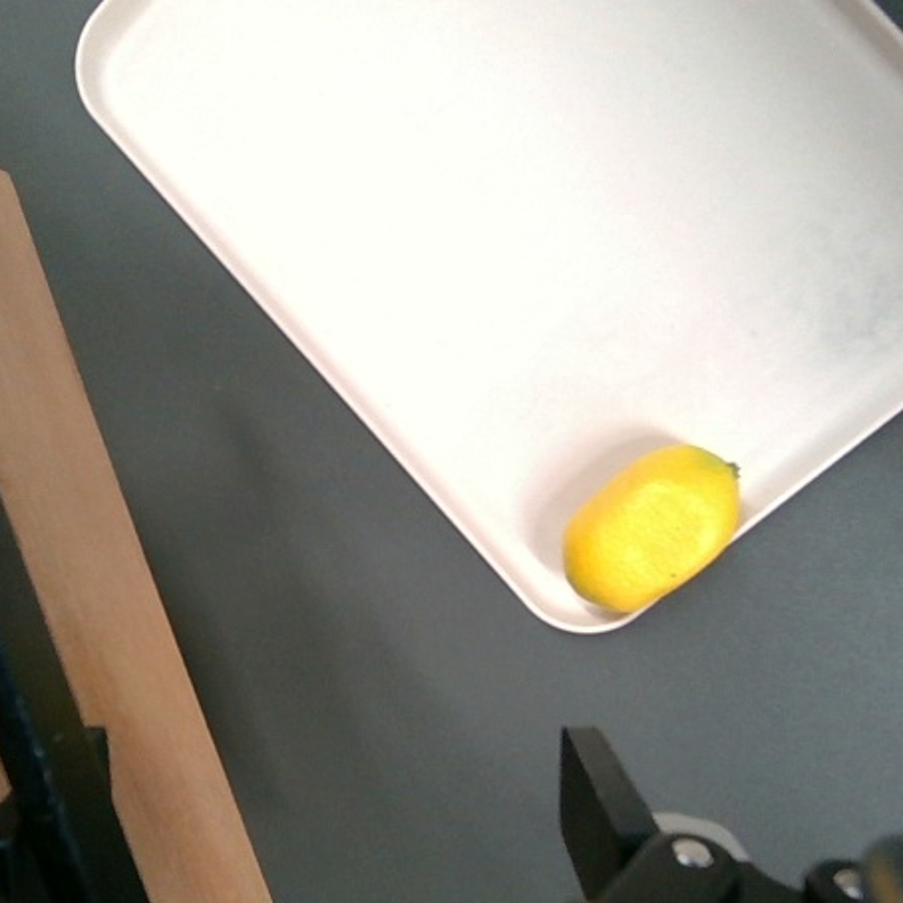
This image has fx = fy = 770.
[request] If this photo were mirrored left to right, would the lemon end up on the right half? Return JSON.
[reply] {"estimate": "no"}
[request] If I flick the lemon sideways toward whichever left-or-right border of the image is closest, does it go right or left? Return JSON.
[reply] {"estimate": "right"}
